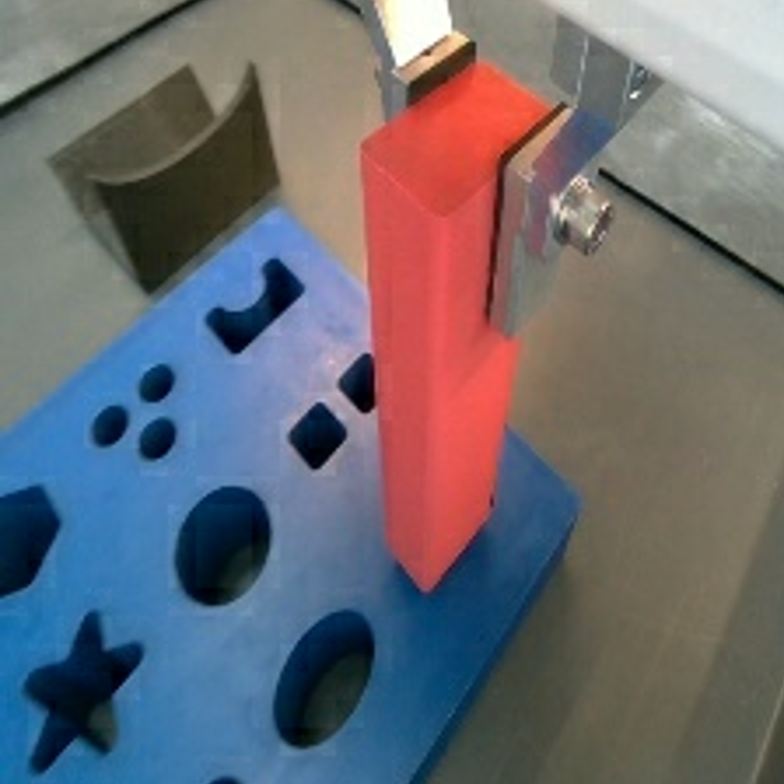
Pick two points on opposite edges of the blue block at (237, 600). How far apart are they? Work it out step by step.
Physical size: about 23.4 cm
Edge pixels: (38, 409), (422, 777)
Apparent size = sqrt((422 - 38)^2 + (777 - 409)^2) = 532 px
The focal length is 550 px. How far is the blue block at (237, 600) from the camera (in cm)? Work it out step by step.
Depth = focal length * physical size / apparent size = 550 * 23.4 / 532 = 24.2 cm
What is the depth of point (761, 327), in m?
0.37
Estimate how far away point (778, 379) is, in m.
0.35
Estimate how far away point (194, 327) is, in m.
0.30
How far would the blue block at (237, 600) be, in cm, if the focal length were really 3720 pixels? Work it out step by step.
Depth = focal length * physical size / apparent size = 3720 * 23.4 / 532 = 163.6 cm
